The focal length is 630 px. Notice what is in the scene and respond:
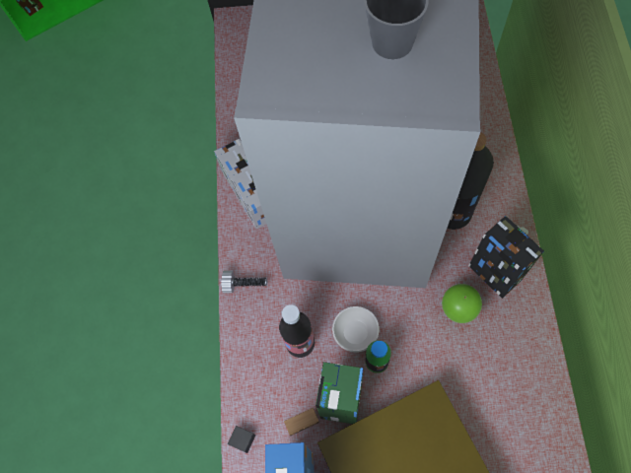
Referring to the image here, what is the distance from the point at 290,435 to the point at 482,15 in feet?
3.751

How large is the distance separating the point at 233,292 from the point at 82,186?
4.224ft

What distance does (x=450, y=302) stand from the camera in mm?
1269

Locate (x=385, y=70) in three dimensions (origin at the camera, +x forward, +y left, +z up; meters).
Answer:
(0.817, -0.091, 0.215)

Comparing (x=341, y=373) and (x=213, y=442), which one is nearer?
(x=341, y=373)

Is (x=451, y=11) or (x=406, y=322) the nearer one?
(x=451, y=11)

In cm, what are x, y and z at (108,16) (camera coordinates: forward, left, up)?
(271.0, 86.9, 92.8)

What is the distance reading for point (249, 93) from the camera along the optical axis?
2.669 ft

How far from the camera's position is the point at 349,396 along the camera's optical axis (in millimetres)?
1080

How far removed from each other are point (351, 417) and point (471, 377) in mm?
283

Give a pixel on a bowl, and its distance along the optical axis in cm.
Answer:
(355, 329), 132.0 cm

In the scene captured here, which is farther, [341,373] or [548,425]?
[548,425]

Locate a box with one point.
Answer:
(505,256)

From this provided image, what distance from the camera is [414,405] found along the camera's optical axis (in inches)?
46.38

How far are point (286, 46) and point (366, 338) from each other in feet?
2.220

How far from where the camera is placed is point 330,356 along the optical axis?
4.284 feet

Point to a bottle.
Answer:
(378, 356)

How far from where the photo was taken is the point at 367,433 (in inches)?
45.83

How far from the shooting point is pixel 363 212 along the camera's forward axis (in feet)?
3.358

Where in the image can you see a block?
(301, 422)

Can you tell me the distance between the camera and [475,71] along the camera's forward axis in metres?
0.809
